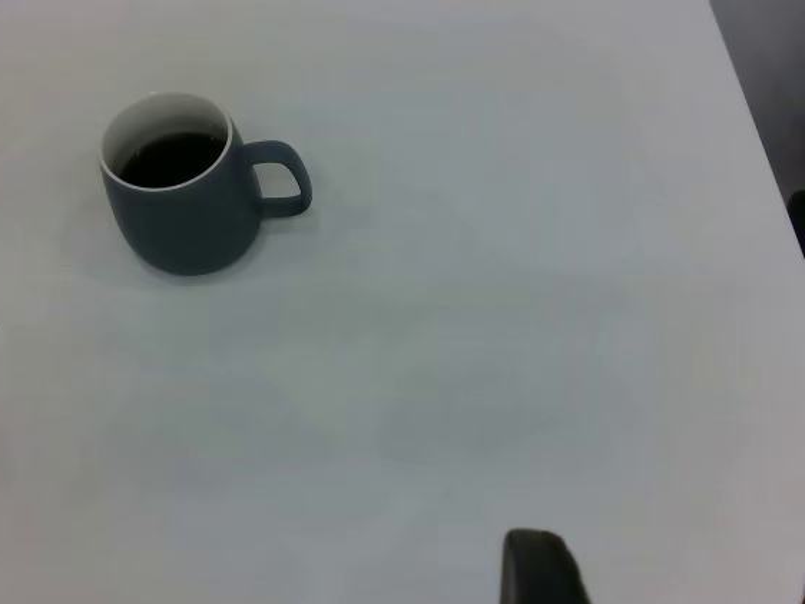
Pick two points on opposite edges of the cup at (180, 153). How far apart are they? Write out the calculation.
Physical span ≈ 11.3 cm
Opposite edges: (142, 100), (248, 247)
Apparent span = √((248 − 142)² + (247 − 100)²) = 181 px
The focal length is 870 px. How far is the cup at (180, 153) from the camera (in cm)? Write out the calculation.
Depth = focal length × physical span / apparent span = 870 × 11.3 / 181 = 54.3 cm
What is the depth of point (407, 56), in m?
0.662
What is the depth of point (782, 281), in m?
0.555
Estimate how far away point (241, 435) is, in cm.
51.5
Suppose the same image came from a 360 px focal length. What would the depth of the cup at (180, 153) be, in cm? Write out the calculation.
Depth = focal length × physical span / apparent span = 360 × 11.3 / 181 = 22.5 cm
